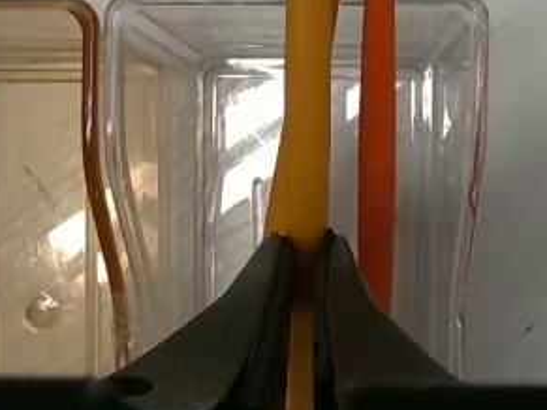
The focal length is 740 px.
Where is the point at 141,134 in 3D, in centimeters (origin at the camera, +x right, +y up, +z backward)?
(-3.8, 2.1, -22.1)

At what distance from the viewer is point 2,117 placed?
0.227m

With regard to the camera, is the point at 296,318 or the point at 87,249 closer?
the point at 296,318

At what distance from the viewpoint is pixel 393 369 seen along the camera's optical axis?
8.3 cm

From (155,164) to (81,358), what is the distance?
0.204 feet

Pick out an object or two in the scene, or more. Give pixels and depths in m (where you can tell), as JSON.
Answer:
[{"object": "red utensil", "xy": [378, 106], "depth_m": 0.150}, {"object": "clear bin", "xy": [433, 162]}]

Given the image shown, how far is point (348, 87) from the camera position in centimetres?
21.0

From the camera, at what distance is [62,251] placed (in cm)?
22.7

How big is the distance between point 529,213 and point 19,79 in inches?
6.15

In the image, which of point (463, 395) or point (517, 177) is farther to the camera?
point (517, 177)

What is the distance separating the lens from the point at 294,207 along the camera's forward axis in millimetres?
140

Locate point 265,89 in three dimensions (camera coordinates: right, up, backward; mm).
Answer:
(-2, 34, -218)

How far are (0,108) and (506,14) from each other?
0.153 meters

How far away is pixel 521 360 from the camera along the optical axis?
213mm

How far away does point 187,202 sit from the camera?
0.726 feet

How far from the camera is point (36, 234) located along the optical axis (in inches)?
8.96

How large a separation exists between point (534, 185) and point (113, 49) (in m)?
0.125

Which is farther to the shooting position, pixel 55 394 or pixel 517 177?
pixel 517 177
